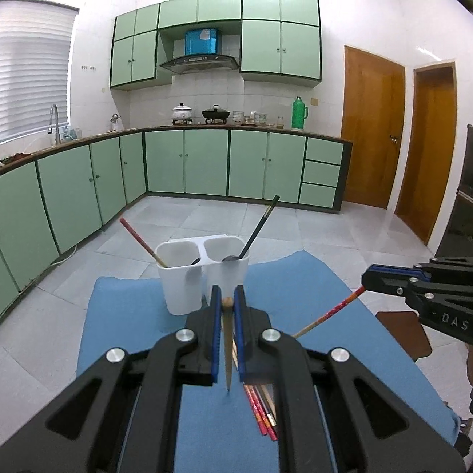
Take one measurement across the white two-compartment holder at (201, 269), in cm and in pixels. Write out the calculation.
Physical size ≈ 14.5 cm
Opposite edges: (161, 281), (248, 260)
Apparent size = sqrt((248 - 161)^2 + (281 - 260)^2) = 89 px
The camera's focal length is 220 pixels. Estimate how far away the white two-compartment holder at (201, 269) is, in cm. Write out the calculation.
Depth = focal length * physical size / apparent size = 220 * 14.5 / 89 = 35.8 cm
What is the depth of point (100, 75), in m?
1.736
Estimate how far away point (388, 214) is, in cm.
234.1
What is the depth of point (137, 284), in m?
0.462
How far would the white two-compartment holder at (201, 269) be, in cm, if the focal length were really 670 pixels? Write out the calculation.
Depth = focal length * physical size / apparent size = 670 * 14.5 / 89 = 109.2 cm
